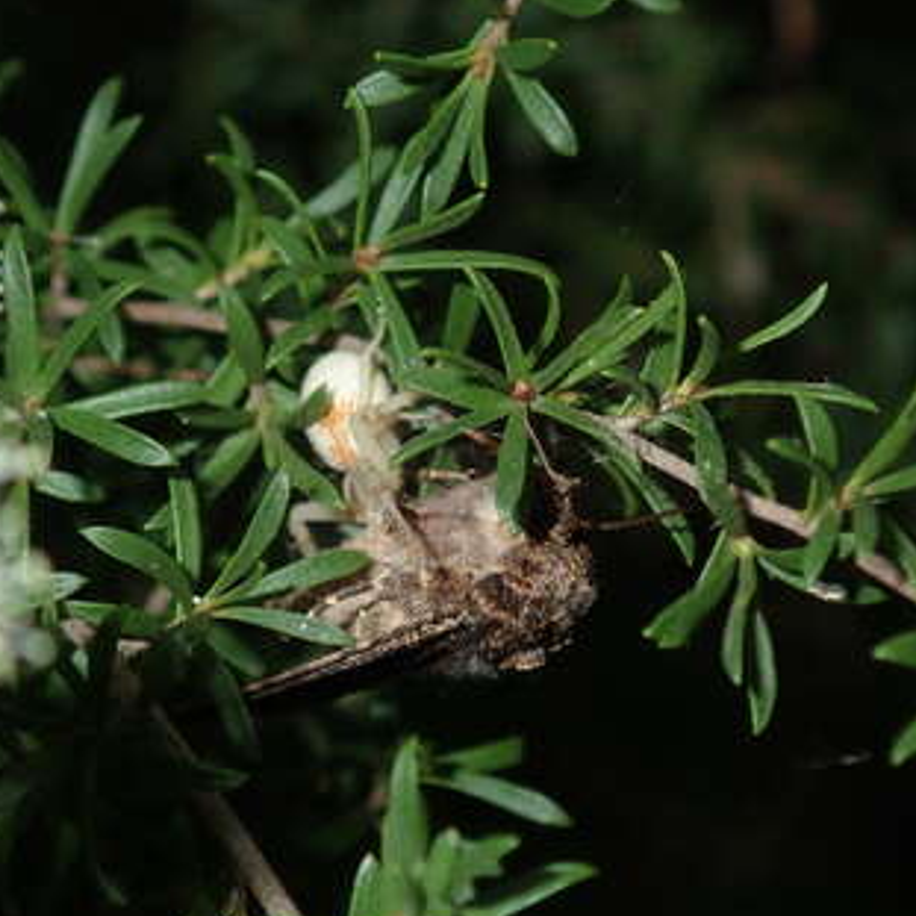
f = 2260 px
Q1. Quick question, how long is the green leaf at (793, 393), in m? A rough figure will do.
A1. 0.01 m

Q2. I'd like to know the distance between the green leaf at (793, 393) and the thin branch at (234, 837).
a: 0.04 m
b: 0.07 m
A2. a: 0.04 m

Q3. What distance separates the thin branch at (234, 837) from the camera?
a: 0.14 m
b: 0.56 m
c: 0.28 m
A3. a: 0.14 m

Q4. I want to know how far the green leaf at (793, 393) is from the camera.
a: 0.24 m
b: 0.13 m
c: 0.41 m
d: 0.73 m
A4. b: 0.13 m

